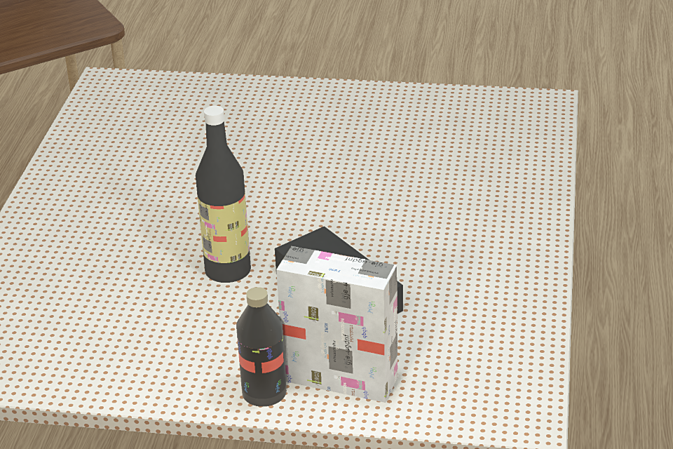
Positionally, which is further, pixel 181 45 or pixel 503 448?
pixel 181 45

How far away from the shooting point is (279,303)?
210.8 cm

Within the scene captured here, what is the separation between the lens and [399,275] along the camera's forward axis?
2400mm

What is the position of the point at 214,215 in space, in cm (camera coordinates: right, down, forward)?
(-19.3, -1.5, 232.2)

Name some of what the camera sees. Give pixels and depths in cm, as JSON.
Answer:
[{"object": "bottle", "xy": [222, 205], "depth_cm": 231.1}]

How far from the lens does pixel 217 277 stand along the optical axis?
2.39 meters

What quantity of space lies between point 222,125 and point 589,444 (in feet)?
3.86

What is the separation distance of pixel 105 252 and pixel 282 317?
481 mm

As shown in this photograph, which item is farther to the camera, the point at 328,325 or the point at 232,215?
the point at 232,215

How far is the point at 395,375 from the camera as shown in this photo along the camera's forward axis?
2174 mm

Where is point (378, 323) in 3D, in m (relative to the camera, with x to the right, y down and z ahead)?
(0.058, 0.139, 2.066)

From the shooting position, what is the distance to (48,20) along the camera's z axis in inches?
142.77

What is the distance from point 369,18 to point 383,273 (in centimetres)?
263.5

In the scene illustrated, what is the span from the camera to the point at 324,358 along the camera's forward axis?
7.012 feet

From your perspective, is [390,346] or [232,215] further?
[232,215]

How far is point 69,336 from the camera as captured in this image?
2295 millimetres

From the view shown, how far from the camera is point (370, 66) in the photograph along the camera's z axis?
4.34 metres

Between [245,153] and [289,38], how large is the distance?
182.8 cm
